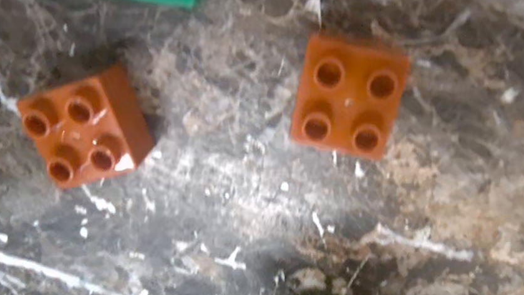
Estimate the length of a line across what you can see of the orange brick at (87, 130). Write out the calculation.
Physical span ~ 3.6 cm
Edges: (38, 149), (141, 111)
Span in the image = sqrt((141 - 38)**2 + (149 - 111)**2) = 110 px
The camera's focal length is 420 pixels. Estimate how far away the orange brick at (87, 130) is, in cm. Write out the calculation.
Depth = focal length * physical span / span in the image = 420 * 3.6 / 110 = 13.7 cm
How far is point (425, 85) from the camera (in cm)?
14.7
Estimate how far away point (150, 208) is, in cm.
17.5
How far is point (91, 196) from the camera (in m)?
0.175
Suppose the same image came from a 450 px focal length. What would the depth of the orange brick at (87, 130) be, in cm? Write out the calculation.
Depth = focal length * physical span / span in the image = 450 * 3.6 / 110 = 14.7 cm
